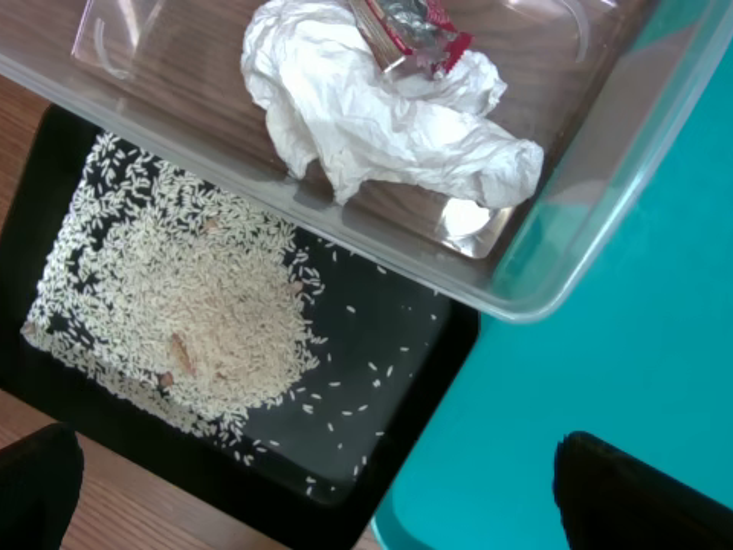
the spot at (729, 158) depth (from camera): 11.3 inches.
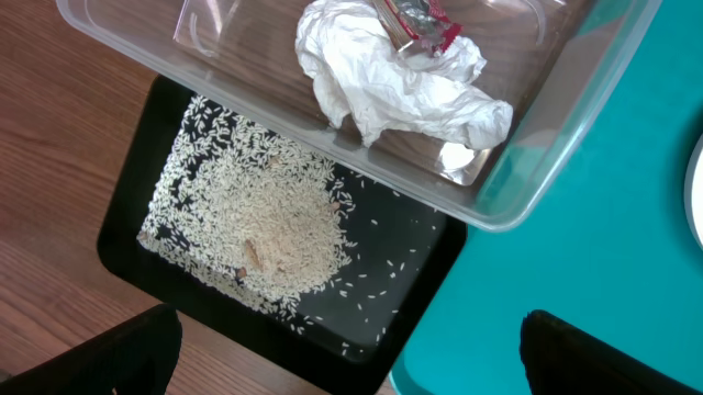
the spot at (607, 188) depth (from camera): 11.0 inches.
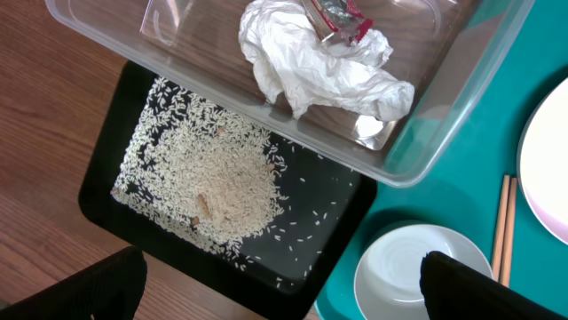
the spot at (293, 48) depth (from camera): 9.5 inches.
